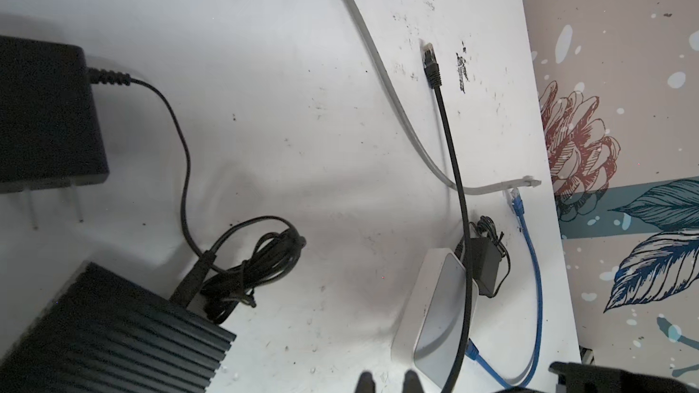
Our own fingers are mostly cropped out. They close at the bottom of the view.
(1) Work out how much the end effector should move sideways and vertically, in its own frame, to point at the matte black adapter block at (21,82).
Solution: left by 12.9cm, then up by 7.2cm
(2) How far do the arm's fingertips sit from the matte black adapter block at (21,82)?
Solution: 15.9cm
